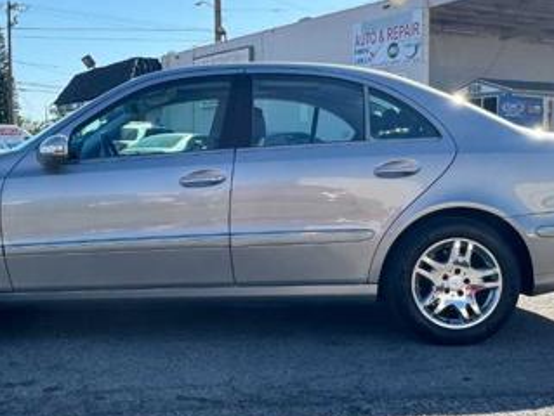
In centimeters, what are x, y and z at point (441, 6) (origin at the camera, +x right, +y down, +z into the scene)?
(404, -503, 1762)

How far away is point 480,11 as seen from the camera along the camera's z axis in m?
18.4

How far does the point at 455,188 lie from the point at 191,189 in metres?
1.49

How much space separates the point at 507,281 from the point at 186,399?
2.00m

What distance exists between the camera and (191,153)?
3.91 metres

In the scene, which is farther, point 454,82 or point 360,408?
point 454,82

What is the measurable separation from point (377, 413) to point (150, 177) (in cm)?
171

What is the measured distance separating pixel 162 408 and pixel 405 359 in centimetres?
142

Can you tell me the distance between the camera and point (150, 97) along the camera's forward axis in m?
4.05

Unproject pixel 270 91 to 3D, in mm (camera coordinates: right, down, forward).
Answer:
(-47, -695, 4091)

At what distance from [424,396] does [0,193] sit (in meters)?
2.47

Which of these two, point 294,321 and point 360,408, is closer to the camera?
point 360,408

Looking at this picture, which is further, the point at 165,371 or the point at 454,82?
the point at 454,82

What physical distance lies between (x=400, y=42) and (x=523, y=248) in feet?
49.7

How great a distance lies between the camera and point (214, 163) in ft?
12.7

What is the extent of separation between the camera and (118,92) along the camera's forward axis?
3.99 meters

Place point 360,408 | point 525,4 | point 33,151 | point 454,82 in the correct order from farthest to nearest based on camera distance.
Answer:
point 454,82
point 525,4
point 33,151
point 360,408

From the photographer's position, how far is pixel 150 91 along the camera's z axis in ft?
13.2

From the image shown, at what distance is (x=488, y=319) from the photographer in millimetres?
4123

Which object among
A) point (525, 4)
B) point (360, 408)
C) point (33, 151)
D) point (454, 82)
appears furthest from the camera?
point (454, 82)

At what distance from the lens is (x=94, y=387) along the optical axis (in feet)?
10.9

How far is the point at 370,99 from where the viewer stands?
13.6ft

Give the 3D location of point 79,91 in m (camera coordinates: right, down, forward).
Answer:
(-9.47, -5.61, 31.98)
